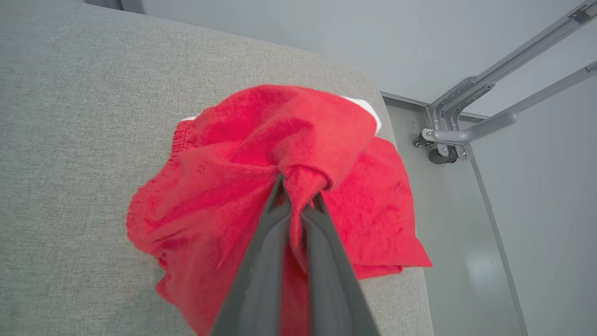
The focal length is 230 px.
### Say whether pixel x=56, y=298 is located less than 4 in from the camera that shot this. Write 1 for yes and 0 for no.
0

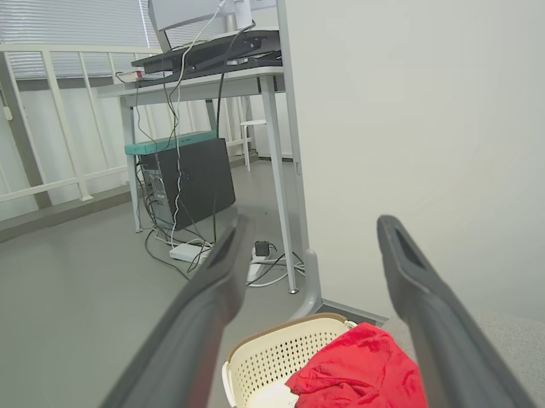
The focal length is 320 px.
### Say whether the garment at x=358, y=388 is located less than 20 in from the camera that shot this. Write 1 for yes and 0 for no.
1

